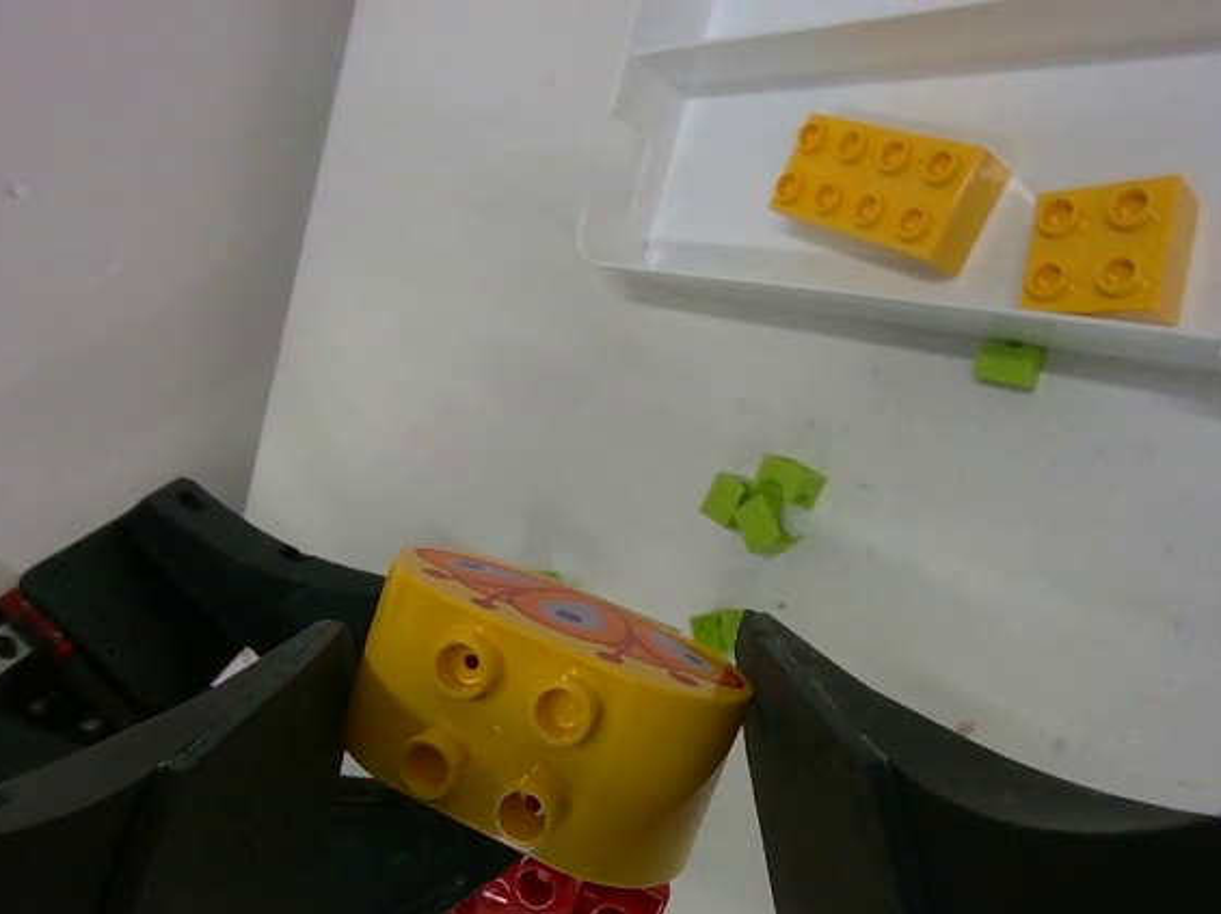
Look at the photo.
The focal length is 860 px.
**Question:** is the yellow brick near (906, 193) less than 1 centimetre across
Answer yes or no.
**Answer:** no

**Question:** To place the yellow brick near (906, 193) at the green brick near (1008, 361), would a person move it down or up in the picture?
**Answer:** down

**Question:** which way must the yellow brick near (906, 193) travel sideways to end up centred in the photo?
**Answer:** left

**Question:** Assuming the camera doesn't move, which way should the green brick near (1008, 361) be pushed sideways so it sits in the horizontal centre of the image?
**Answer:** left

